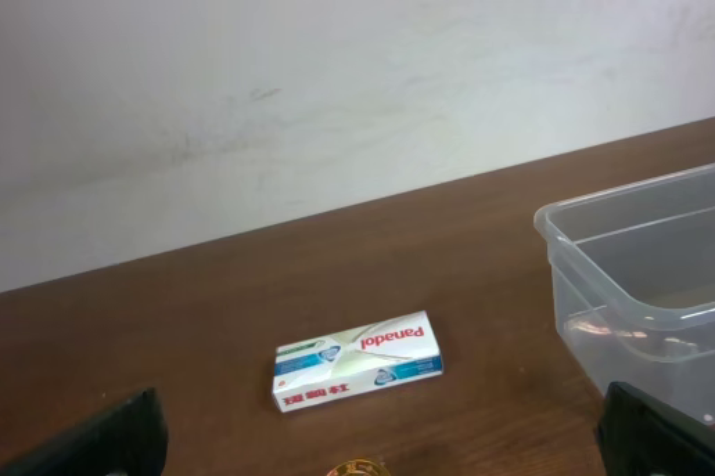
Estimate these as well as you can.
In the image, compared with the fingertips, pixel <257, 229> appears higher.
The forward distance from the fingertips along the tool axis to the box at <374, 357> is 18.8 centimeters.
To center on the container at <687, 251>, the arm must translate right.
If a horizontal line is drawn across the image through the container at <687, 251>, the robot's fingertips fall below it.
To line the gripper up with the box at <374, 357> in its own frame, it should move 0.9 centimeters left and 14.1 centimeters down.
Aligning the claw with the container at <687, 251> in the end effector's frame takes 22.4 centimeters right and 7.4 centimeters down.
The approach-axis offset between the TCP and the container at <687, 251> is 22.7 centimeters.
